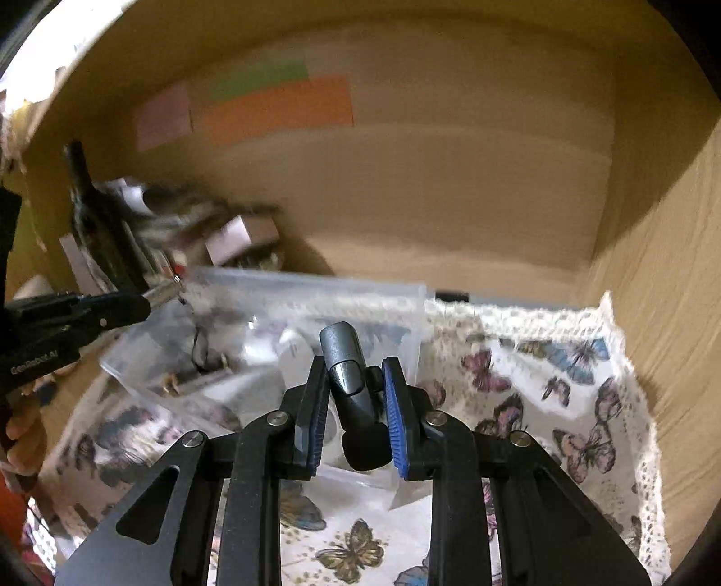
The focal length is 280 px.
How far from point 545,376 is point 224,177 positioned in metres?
0.461

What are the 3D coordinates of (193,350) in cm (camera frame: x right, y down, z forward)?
(-18.4, 5.9, 28.0)

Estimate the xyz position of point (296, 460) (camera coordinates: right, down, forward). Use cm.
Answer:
(-1.5, 4.2, 6.3)

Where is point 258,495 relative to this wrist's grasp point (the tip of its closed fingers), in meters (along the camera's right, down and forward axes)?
(-0.021, 0.005, -0.083)

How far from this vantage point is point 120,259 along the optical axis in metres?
0.261

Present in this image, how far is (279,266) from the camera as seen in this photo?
0.340m

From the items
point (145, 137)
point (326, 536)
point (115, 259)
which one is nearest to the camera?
point (326, 536)

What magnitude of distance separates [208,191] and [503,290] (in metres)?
0.447

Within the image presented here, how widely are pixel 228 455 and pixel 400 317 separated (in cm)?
25.1

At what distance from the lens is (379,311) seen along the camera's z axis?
30.6 cm

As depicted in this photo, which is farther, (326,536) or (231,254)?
(231,254)

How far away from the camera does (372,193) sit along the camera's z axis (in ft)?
1.020

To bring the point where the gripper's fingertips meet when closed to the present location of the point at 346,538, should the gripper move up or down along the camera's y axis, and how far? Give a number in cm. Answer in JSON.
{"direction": "down", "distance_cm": 12.1}

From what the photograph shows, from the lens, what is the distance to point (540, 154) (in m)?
0.224

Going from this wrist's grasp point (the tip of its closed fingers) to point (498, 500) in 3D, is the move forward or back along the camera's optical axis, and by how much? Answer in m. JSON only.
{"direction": "back", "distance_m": 0.078}

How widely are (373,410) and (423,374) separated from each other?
15.0 centimetres

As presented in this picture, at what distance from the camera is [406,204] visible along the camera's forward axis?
0.308 meters

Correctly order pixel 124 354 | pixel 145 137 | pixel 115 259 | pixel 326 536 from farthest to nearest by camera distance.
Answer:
pixel 145 137, pixel 124 354, pixel 115 259, pixel 326 536

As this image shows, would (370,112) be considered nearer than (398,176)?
Yes

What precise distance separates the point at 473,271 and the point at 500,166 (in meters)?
0.139

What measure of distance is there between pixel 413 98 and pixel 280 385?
12.46 inches

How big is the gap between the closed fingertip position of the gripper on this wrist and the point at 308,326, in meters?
0.182

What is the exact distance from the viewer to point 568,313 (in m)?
0.250

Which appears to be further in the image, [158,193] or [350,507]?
[158,193]

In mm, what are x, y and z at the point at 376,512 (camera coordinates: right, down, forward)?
(15, 144, 148)

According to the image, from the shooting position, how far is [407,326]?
0.290 meters

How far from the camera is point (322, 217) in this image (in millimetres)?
347
